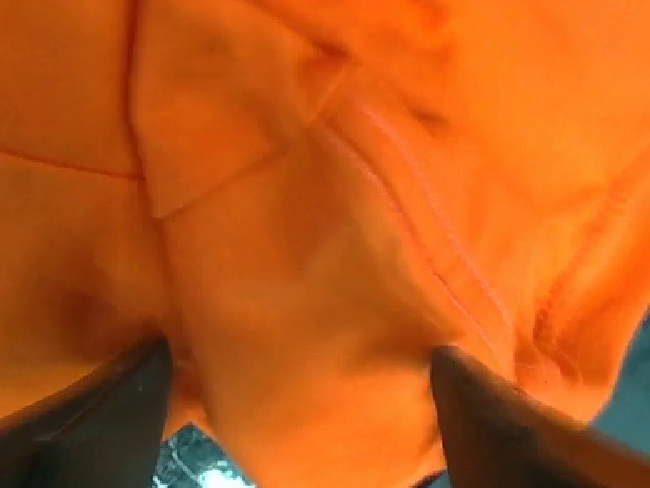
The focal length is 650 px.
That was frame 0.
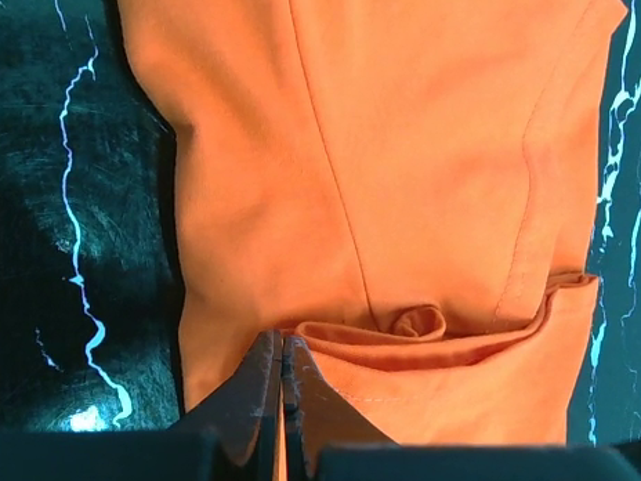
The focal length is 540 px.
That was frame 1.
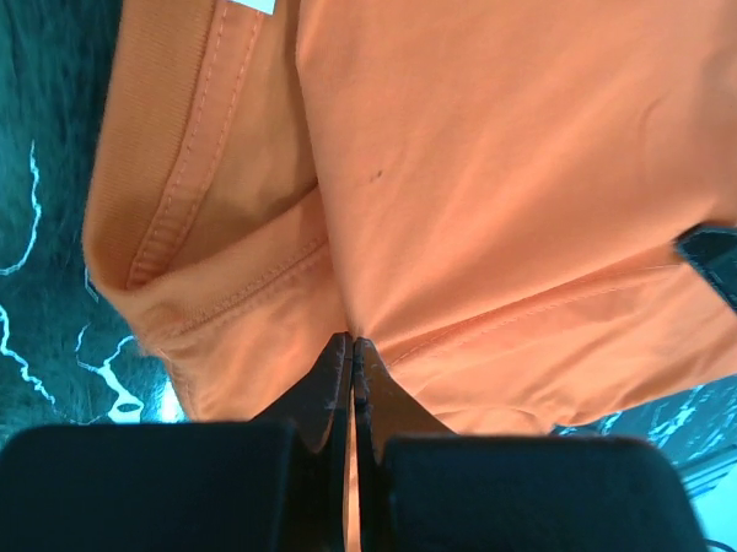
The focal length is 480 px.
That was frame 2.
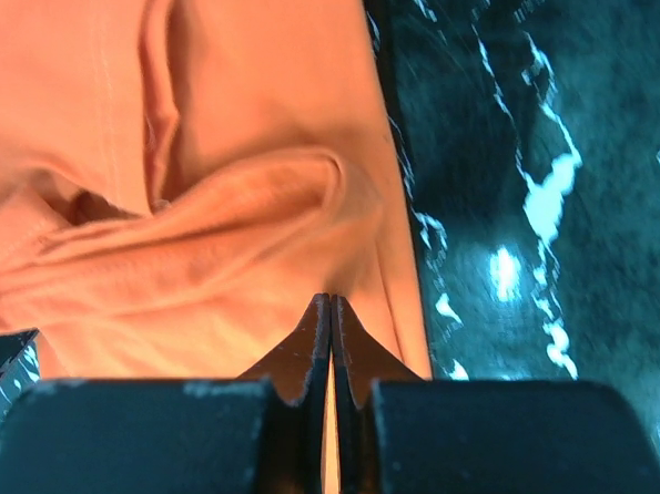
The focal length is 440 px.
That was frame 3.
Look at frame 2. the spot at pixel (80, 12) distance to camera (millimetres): 103
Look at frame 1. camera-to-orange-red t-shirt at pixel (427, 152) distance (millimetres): 195
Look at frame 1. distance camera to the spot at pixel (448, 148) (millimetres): 201
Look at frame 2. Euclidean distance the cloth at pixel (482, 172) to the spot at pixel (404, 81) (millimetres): 41
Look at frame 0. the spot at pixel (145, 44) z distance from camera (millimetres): 108
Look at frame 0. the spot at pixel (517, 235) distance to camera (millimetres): 157
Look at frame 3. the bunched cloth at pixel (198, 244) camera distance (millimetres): 157
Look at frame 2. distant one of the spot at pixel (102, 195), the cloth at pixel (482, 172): cloth at pixel (482, 172)
